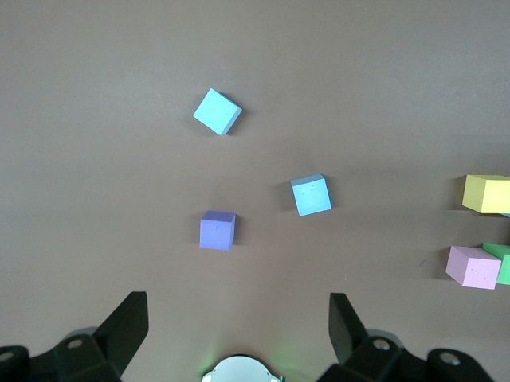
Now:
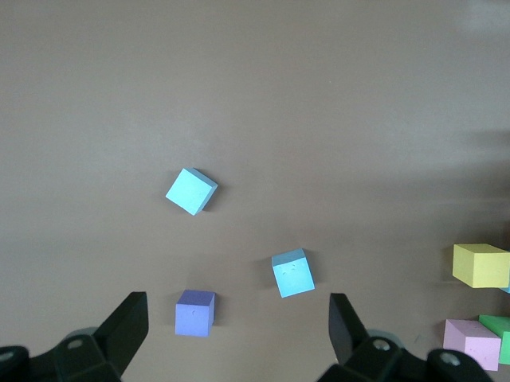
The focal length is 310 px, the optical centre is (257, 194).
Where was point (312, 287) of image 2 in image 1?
[329, 207]
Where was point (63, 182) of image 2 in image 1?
[93, 103]
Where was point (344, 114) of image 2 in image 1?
[370, 39]
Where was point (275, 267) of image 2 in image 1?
[294, 187]
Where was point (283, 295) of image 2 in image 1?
[301, 214]
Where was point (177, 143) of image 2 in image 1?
[203, 66]
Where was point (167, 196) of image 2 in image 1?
[194, 115]
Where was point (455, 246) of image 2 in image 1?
[468, 176]
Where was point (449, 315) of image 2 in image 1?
[454, 241]
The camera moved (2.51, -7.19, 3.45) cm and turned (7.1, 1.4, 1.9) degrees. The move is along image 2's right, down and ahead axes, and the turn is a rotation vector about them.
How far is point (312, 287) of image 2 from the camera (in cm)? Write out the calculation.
Same point in image 1: (329, 207)
Lens distortion: small
With the camera's turn undone = (329, 207) rotated by (-7.1, -1.4, -1.9) degrees = (323, 243)
Parallax in y = 243 - 287 = -44 px
Pixels from centre = 243 - 194 = 49 px
Depth = (focal length * move down - pixels from centre * move ahead) / parallax = (310 * (-7.19) - 49 * 3.45) / (-44) = (-2228.9 - 169.05) / (-44) = -2397.95 / (-44) = 54.5 cm
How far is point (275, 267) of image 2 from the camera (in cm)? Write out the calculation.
Same point in image 1: (294, 187)
Lens distortion: small
With the camera's turn undone = (294, 187) rotated by (-7.1, -1.4, -1.9) degrees = (287, 224)
Parallax in y = 224 - 267 = -43 px
Pixels from centre = 224 - 194 = 30 px
Depth = (focal length * move down - pixels from centre * move ahead) / parallax = (310 * (-7.19) - 30 * 3.45) / (-43) = (-2228.9 - 103.5) / (-43) = -2332.4 / (-43) = 54.2 cm
